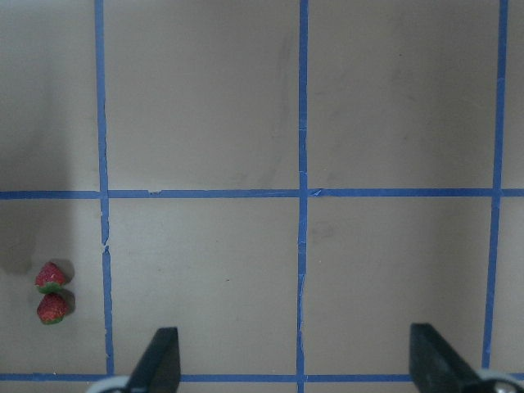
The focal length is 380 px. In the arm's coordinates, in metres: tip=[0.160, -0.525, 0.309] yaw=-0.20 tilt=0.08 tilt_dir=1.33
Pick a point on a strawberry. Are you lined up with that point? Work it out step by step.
Strawberry: at (50, 280)
Where the gripper would land: (275, 238)
Offset right in the picture ≈ -0.267 m
Offset up in the picture ≈ -0.040 m
Picture right, in the arm's axes = (cos(yaw), sin(yaw)) = (cos(-0.20), sin(-0.20)) = (0.980, -0.199)
Picture up, in the arm's axes = (-sin(yaw), cos(yaw)) = (0.199, 0.980)
Move = offset right * picture right + offset up * picture up = -0.267 * (0.980, -0.199) + (-0.040) * (0.199, 0.980) = (-0.270, 0.014) m
New position = tip + move = (0.160, -0.525) + (-0.270, 0.014) = (-0.110, -0.511) m
Distance to move = sqrt((-0.270)^2 + 0.014^2) = 0.270 m
Lined up (within 0.02 m)? 0.270 >= 0.02, so no
